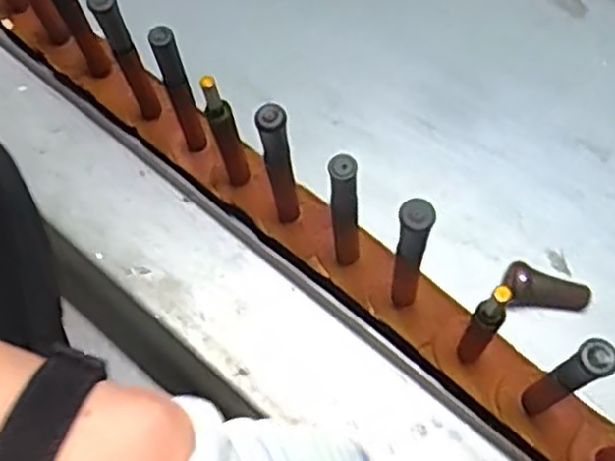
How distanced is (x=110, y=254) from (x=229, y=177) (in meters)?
0.109

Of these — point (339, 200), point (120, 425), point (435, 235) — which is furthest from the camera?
point (435, 235)

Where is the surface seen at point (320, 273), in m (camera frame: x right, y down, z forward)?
(0.009, 0.031, 0.536)

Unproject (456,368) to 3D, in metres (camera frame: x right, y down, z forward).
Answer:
(0.101, 0.093, 0.506)

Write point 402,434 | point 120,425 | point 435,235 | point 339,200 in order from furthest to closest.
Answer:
point 435,235, point 402,434, point 339,200, point 120,425

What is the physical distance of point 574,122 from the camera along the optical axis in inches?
23.93

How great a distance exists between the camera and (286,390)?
1.707 feet

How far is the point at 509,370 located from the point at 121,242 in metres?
0.298

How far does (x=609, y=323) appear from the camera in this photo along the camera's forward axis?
0.532 m

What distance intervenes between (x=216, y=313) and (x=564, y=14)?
1.292 feet

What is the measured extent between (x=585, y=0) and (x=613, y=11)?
2.5 cm

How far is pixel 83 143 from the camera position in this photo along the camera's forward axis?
607mm

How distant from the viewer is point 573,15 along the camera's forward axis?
2.117ft

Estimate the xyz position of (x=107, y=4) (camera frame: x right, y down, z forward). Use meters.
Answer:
(-0.128, -0.144, 0.466)

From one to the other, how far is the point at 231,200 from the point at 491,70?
10.19 inches

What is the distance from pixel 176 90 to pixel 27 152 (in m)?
0.175

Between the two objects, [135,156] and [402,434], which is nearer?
[402,434]

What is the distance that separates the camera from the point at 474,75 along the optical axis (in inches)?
25.53

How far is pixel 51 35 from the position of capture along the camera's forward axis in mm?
612

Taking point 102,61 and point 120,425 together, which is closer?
point 120,425

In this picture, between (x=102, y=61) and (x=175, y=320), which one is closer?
(x=175, y=320)

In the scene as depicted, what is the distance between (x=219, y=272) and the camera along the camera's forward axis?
0.555m

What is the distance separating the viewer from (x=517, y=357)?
1.639 feet
